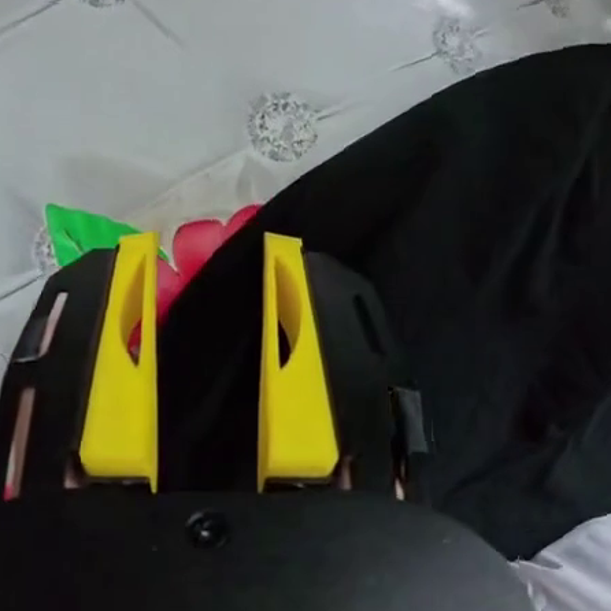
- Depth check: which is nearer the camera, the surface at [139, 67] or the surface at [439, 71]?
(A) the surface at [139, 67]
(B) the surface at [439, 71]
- (A)
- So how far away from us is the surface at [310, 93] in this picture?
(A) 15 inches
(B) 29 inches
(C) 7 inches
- (C)
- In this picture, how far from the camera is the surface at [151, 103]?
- 6 inches.
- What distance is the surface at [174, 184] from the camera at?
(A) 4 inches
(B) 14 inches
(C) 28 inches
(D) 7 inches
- (D)
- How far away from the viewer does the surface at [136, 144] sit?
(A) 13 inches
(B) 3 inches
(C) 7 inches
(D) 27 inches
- (C)
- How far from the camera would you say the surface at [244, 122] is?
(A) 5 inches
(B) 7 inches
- (B)
